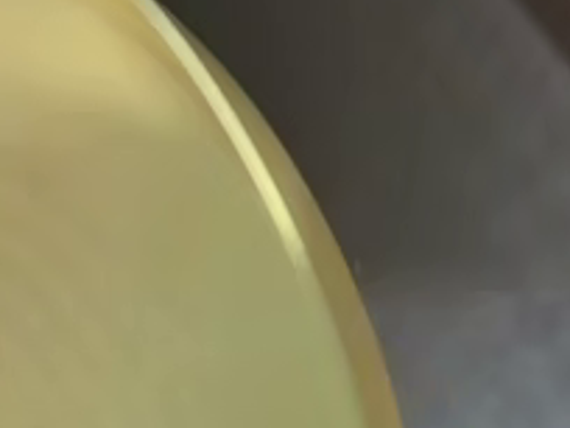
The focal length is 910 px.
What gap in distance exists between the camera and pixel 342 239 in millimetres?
238

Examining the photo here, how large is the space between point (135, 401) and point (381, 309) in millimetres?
124

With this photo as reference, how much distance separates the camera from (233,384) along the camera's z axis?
0.11 meters

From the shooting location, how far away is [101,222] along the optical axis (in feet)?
0.40

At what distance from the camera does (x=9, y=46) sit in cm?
12.5

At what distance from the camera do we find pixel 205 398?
0.369ft

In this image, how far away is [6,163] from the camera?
0.13 meters

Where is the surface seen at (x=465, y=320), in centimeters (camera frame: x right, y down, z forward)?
(4.7, 2.8, 23.2)

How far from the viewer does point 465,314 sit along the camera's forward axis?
0.761 feet

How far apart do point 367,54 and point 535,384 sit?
9.8 cm

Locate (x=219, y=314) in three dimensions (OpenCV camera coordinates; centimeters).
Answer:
(-0.8, 1.2, 11.0)

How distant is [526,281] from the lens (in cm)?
23.1

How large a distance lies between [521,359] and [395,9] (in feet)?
0.32

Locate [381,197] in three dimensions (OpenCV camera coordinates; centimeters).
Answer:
(2.6, -0.4, 23.9)

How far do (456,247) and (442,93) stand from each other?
4.1 cm

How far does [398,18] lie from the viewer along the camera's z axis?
0.24m
